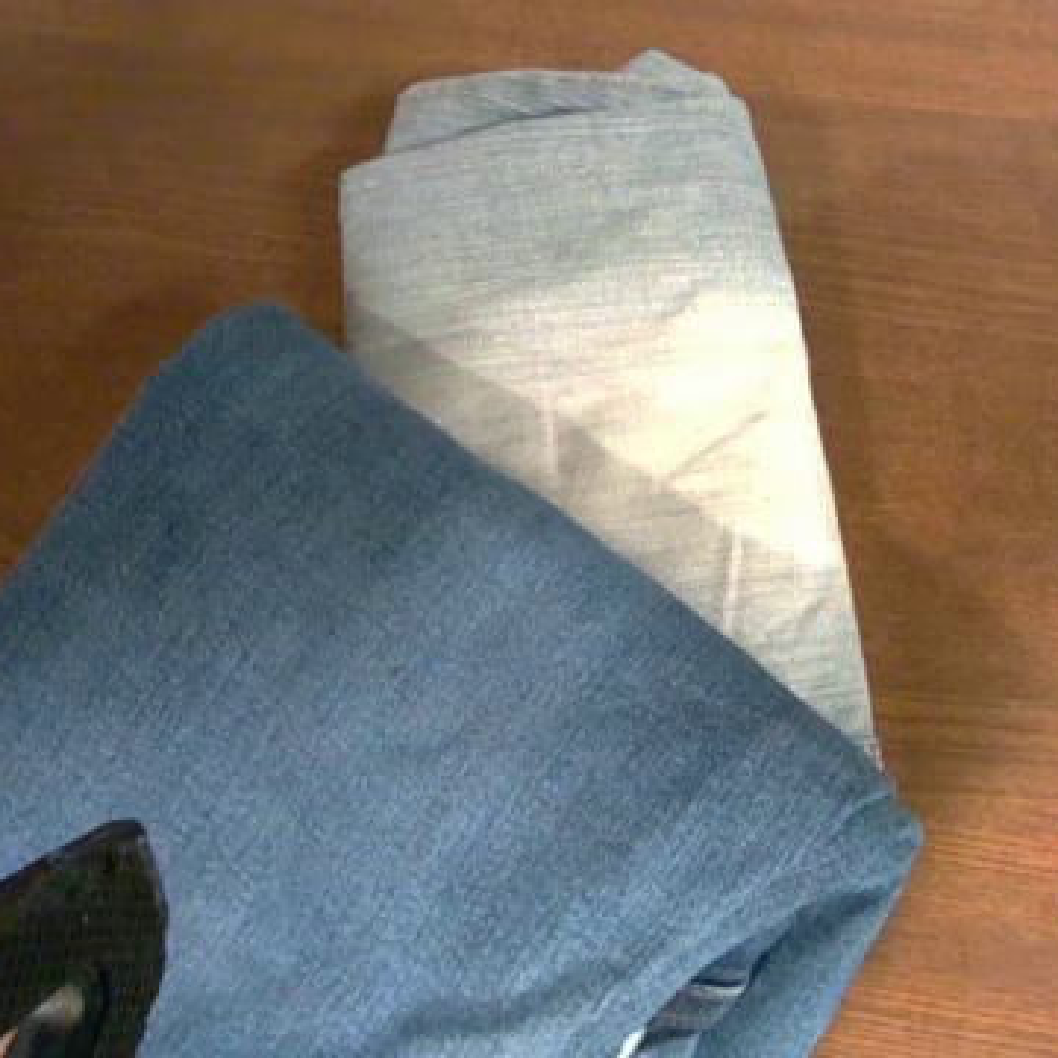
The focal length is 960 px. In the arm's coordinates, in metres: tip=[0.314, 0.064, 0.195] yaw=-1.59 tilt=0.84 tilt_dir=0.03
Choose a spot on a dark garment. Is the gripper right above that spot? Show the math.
Dark garment: pixel (521, 833)
Where the gripper would land: (653, 893)
Gap right in the image ≈ -0.031 m
Gap up in the image ≈ 0.013 m
Image right, in the arm's axes = (cos(yaw), sin(yaw)) = (cos(-1.59), sin(-1.59)) = (-0.019, -1.000)
Image up, in the arm's axes = (-sin(yaw), cos(yaw)) = (1.000, -0.019)
Move = gap right × image right + gap up × image up = -0.031 × (-0.019, -1.000) + 0.013 × (1.000, -0.019) = (0.014, 0.031) m
Target = tip + move = (0.314, 0.064) + (0.014, 0.031) = (0.328, 0.095) m
Distance to move = √(0.014² + 0.031²) = 0.034 m
Lined up (within 0.02 m)? 0.034 ≥ 0.02, so no
